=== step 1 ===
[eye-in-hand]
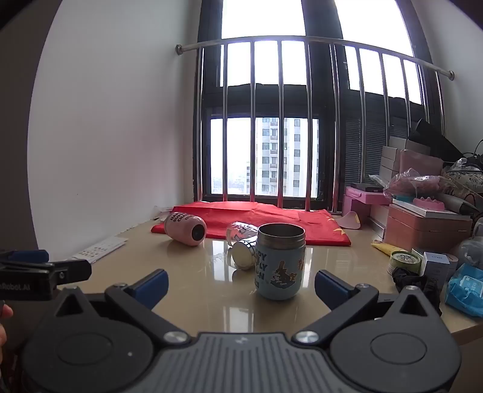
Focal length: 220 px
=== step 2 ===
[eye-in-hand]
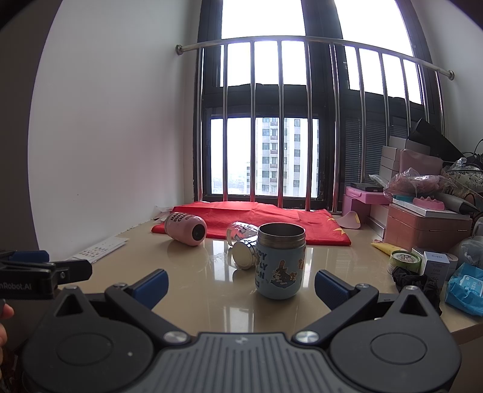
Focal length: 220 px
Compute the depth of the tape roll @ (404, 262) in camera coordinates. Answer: 38.4cm
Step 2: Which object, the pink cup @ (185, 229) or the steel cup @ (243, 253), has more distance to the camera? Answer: The pink cup
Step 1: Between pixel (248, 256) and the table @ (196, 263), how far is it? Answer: 13.3cm
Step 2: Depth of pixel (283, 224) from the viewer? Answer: 39.5cm
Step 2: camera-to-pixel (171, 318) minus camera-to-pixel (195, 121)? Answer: -75.5cm
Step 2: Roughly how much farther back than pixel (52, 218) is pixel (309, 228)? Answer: 34.6cm
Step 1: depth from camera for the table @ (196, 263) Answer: 50.5cm
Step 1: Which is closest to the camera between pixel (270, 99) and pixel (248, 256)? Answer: Pixel (248, 256)
